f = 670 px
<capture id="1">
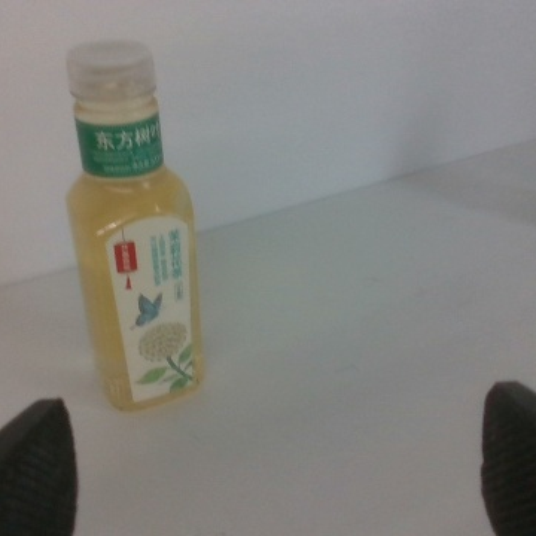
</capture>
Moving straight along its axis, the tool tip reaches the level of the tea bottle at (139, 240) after 22 cm.
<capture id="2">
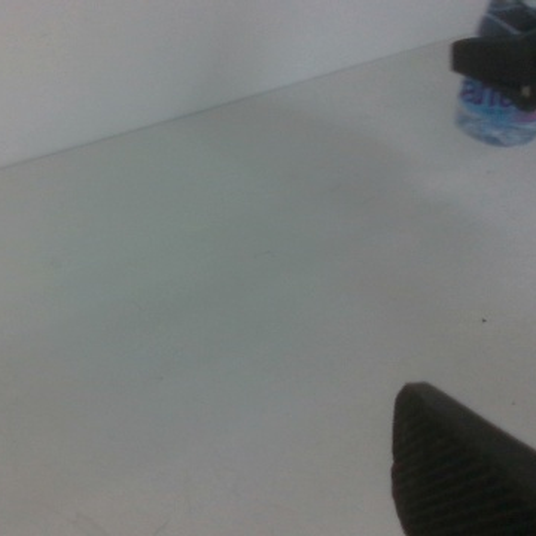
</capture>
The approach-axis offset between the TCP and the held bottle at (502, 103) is 38 cm.
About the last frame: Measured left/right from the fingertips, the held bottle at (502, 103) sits 23 cm to the right.
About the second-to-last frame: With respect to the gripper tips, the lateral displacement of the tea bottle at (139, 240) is 6 cm to the left.
